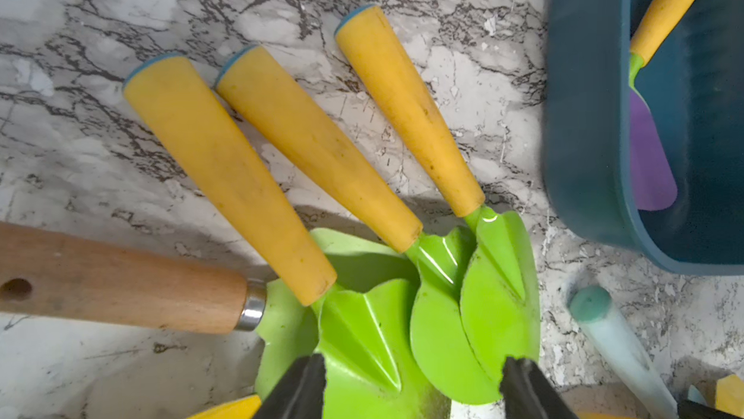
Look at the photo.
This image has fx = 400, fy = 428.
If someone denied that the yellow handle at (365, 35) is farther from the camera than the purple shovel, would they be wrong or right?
Right

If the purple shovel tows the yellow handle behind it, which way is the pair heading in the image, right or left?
Right

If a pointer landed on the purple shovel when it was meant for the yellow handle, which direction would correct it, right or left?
Left

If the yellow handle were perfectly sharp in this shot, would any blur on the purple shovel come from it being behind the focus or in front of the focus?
Behind the focus

